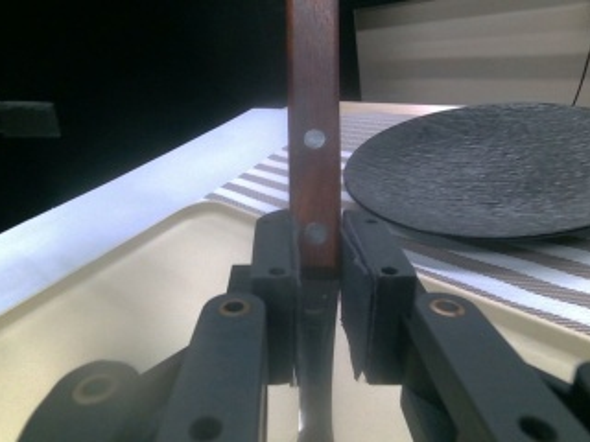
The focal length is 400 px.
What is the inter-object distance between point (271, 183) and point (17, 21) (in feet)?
1.916

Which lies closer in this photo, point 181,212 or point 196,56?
point 181,212

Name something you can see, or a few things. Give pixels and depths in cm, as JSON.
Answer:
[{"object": "striped placemat", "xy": [535, 267], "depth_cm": 22.6}, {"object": "handle", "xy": [314, 111], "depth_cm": 9.4}]

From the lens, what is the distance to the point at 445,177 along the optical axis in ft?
1.030

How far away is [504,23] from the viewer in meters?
1.251

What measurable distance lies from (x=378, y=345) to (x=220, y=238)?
257 mm

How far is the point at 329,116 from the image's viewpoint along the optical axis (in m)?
0.094

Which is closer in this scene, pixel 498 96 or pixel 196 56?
pixel 196 56

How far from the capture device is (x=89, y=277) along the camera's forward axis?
1.028 ft

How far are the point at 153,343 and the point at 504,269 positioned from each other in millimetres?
208

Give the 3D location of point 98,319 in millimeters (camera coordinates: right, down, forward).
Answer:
(-135, 68, 269)

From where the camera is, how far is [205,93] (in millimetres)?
917

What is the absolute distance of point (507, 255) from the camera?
0.783 feet

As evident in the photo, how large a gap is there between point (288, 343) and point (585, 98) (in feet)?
4.888

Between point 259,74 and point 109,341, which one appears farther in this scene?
point 259,74

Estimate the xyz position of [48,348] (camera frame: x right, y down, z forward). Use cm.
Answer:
(-16.1, 8.4, 25.3)

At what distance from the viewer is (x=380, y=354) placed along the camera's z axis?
0.258 feet

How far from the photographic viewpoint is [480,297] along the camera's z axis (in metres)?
0.198
